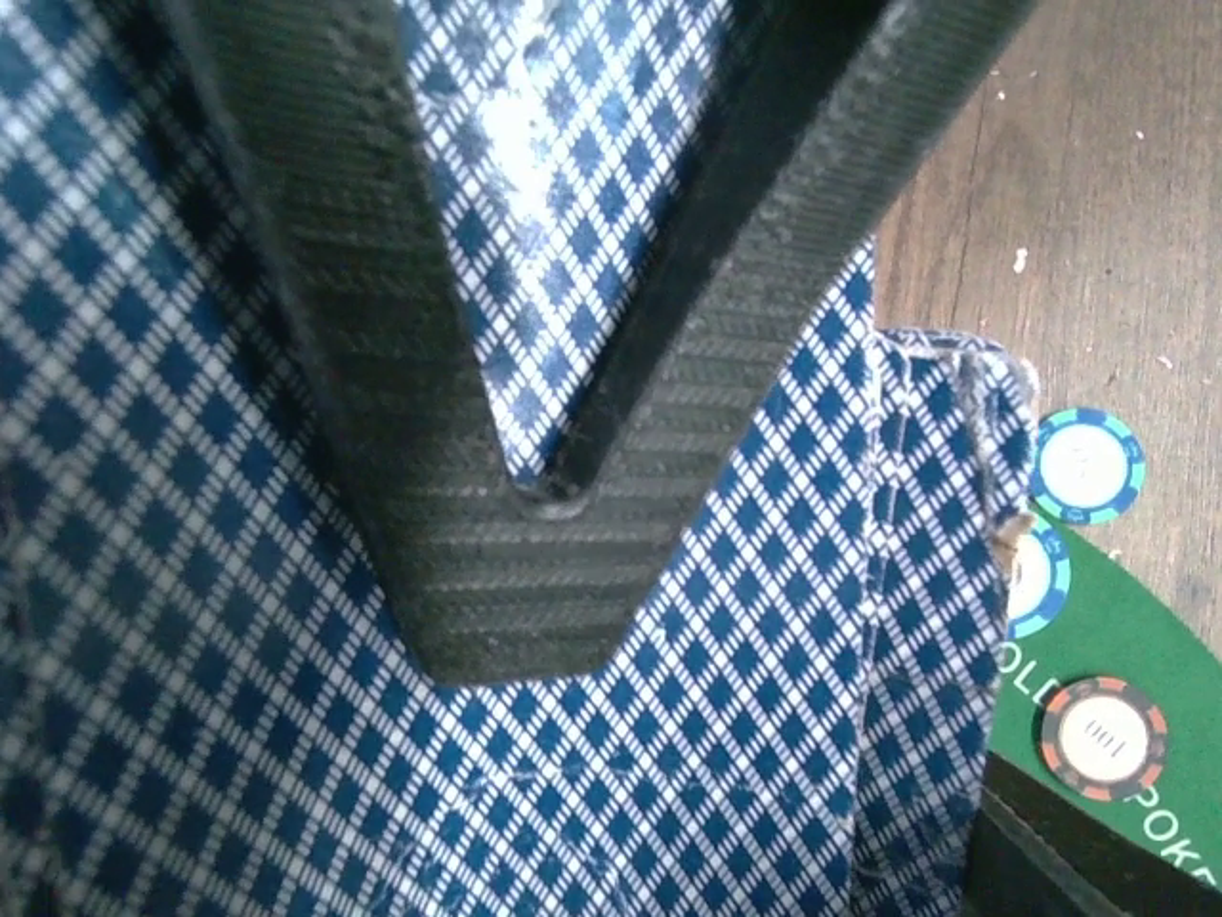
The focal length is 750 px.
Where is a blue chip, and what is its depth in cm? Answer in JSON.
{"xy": [1089, 478], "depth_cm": 25.3}
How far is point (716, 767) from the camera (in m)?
0.065
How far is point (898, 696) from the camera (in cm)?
6.7
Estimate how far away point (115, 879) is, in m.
0.047
